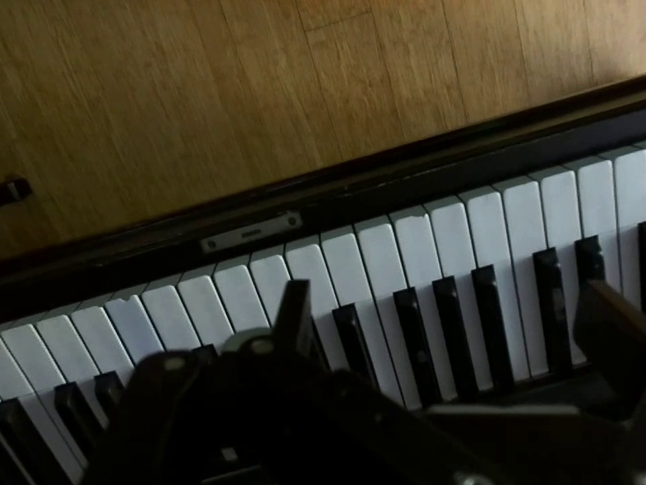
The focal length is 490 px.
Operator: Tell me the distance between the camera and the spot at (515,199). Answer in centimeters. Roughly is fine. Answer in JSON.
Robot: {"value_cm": 30}
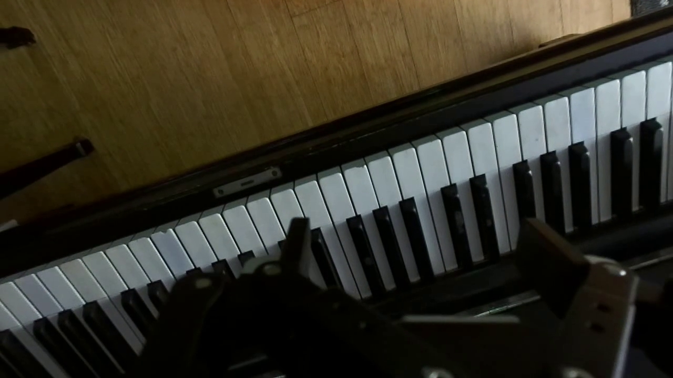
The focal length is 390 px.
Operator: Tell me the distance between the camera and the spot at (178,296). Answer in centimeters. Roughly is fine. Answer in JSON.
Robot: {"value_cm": 10}
